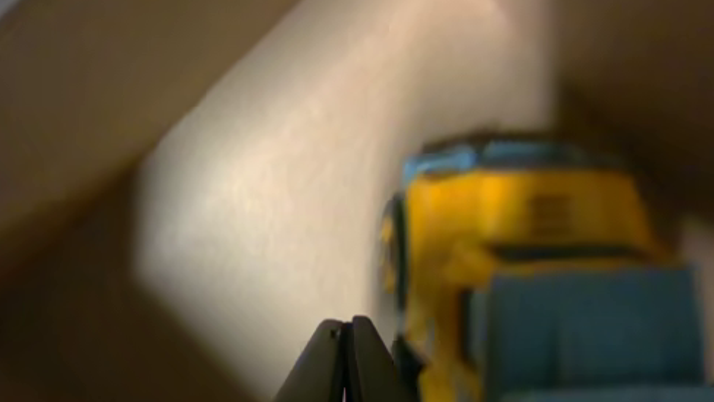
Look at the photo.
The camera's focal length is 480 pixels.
Along the viewing direction, how far away is the point at [628, 100]? Measure in cm. No need to be exact. Digits only.
Answer:
13
Distance of the point at [217, 241] from the lens? Measure in cm. No need to be exact. Digits only.
Answer:
15
Guess how far the point at [365, 24] is from the lens. Measure in cm. No need to be exact. Digits only.
Answer:
14
